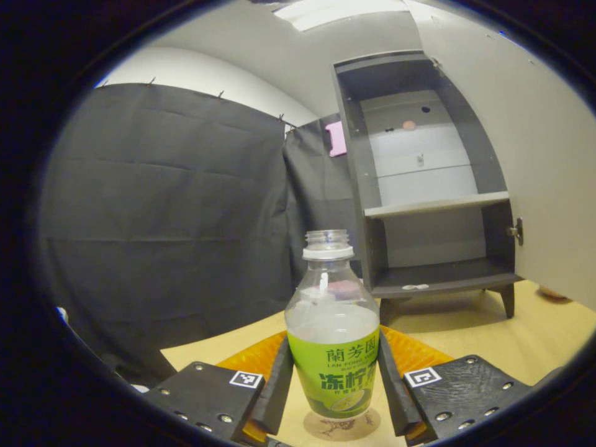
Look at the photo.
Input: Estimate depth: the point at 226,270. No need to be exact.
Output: 95 centimetres
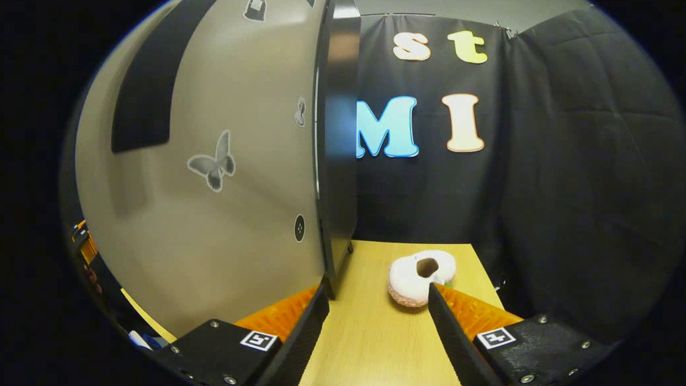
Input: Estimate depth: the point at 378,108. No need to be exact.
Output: 82 centimetres
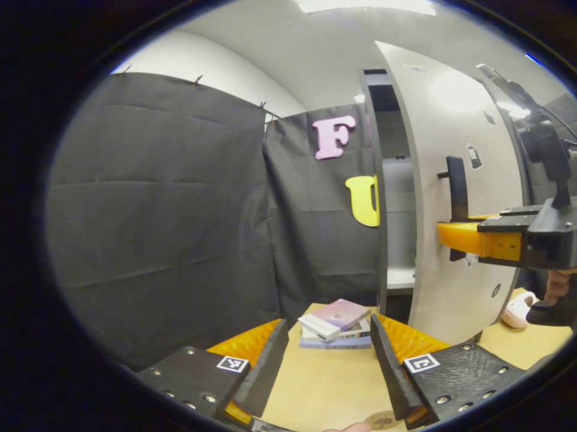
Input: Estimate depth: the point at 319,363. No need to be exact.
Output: 46 centimetres
